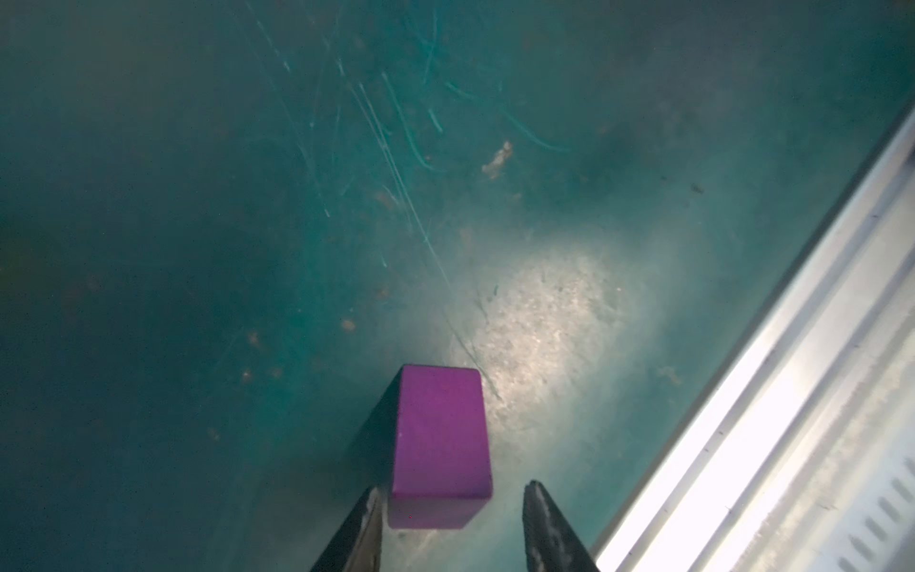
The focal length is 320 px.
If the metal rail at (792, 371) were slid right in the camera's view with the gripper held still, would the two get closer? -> no
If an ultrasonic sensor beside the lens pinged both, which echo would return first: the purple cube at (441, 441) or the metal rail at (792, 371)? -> the purple cube
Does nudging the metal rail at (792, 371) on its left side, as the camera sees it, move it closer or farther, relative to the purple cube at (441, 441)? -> farther
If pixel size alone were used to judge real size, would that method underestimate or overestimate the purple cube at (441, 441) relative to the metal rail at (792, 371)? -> overestimate
